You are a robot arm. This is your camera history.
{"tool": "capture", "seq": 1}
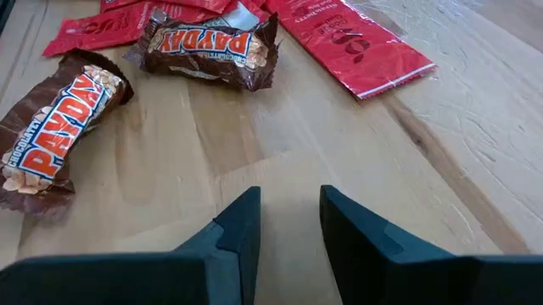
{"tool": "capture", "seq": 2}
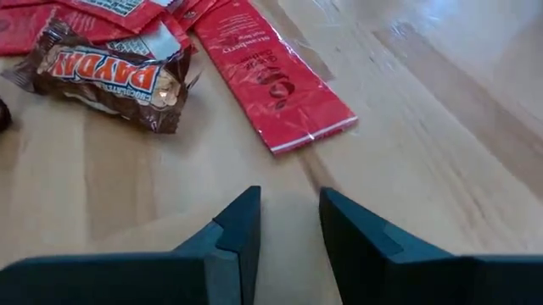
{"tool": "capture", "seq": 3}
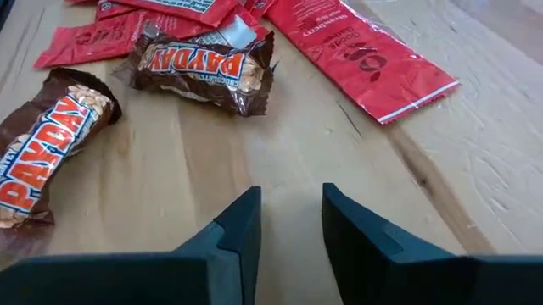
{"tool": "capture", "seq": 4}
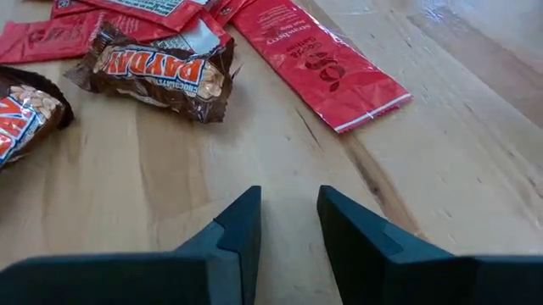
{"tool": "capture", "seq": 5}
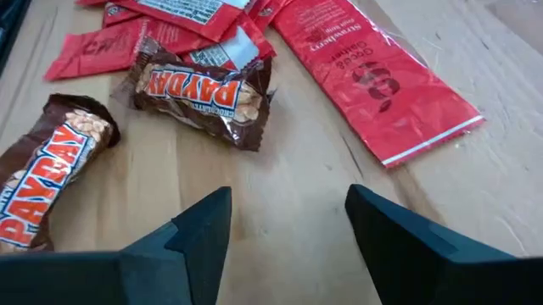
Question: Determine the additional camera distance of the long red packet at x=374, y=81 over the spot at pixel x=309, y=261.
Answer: About 1.1 inches

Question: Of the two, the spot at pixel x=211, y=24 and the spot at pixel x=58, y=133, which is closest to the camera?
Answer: The spot at pixel x=58, y=133

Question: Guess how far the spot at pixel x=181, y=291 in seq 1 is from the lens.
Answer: About 1.4 inches

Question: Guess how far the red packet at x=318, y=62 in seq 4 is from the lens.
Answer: About 6.0 inches

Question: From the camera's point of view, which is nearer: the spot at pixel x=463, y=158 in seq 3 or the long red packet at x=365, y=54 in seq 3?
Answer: The spot at pixel x=463, y=158 in seq 3

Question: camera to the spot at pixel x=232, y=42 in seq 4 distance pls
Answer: About 5.2 inches

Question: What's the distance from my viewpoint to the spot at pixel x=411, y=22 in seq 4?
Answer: About 6.9 inches

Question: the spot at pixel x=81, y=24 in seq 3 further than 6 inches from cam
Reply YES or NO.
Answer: YES

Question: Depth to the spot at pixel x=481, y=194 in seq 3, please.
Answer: About 4.0 inches

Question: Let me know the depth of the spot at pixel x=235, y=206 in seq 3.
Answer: About 3.4 inches

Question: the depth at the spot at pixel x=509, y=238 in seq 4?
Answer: About 3.8 inches

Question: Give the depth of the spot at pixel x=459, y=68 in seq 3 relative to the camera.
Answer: About 5.4 inches

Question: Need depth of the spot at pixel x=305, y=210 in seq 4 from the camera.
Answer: About 4.3 inches

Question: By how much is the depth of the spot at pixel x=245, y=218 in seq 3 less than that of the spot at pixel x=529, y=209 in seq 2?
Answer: 1.5 inches

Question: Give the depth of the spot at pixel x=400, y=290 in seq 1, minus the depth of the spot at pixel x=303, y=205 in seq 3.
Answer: -2.2 inches

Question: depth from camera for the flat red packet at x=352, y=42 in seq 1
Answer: About 6.1 inches

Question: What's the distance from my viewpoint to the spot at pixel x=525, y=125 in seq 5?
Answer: About 4.3 inches

